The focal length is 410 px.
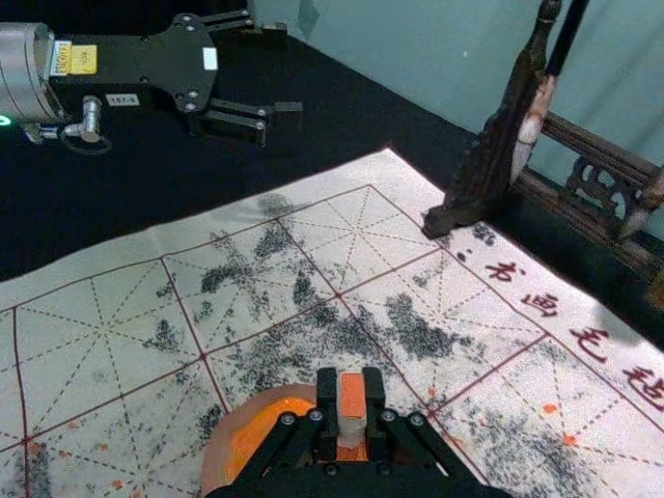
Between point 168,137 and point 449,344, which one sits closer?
point 449,344

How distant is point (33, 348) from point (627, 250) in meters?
0.365

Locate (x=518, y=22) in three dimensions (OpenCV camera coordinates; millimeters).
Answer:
(172, -207, 369)

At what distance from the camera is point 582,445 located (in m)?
0.212

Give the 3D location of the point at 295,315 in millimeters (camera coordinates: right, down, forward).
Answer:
(-23, 45, 275)

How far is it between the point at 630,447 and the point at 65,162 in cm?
49.3

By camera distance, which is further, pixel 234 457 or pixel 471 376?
pixel 471 376

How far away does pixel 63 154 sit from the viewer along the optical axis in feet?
1.337

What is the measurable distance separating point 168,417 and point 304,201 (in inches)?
8.11

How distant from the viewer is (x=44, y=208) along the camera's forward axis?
0.349 m

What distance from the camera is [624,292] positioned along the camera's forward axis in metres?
0.286

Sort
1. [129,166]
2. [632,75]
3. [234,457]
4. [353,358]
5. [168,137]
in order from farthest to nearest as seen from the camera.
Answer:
[168,137] → [129,166] → [632,75] → [353,358] → [234,457]

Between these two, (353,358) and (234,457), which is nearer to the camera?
(234,457)

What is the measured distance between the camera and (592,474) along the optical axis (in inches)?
7.97

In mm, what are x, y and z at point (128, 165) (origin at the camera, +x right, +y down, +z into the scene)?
(-198, -82, 399)

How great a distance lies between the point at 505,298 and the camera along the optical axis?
28.5 centimetres

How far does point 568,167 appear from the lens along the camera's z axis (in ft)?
1.210

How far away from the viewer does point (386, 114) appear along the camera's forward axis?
48.5cm

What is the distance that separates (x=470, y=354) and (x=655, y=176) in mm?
137

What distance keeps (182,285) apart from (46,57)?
0.526 ft

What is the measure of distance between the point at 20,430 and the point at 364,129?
393 millimetres

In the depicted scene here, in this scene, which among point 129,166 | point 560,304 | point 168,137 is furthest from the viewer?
point 168,137

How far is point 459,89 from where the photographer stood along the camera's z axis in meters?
0.448
